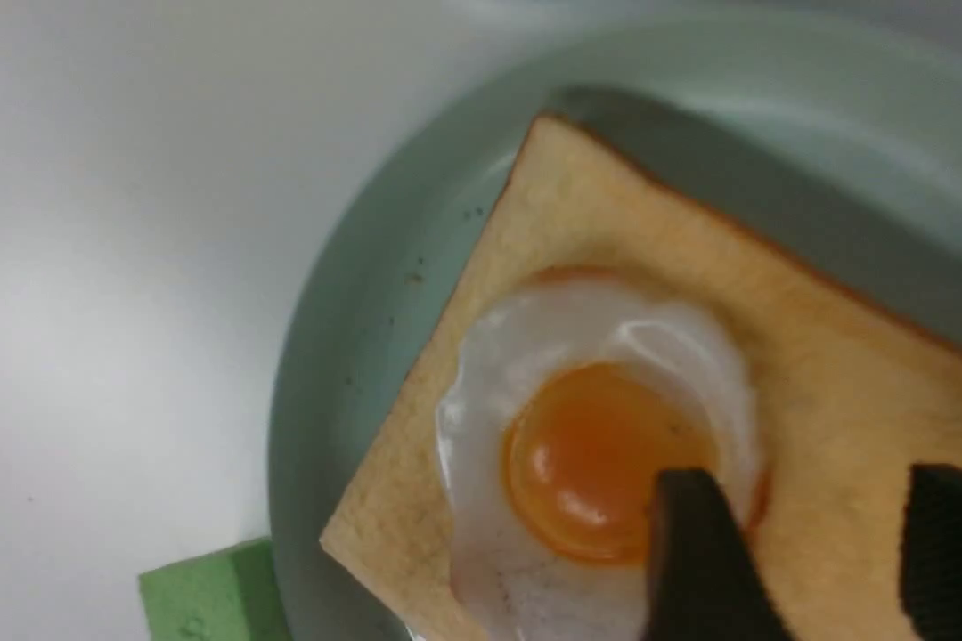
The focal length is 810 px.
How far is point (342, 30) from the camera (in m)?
0.202
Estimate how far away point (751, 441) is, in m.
0.143
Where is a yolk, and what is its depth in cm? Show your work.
Pixel: (597, 433)
Edge pixels: (540, 539), (655, 391)
Size in the image = sqrt((655 - 540)^2 + (539 - 391)^2) = 187 px
Physical size ≈ 3.6 cm
Distance = focal length * physical size / size in the image = 810 * 3.6 / 187 = 15.6 cm
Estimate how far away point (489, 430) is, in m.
0.162
